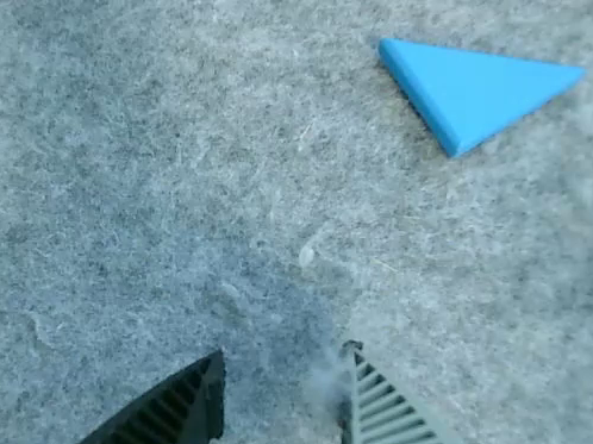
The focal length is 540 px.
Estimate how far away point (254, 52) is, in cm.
14.5
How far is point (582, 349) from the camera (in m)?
0.127
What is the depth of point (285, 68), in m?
0.143
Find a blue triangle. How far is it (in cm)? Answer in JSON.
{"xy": [468, 94], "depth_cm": 12.7}
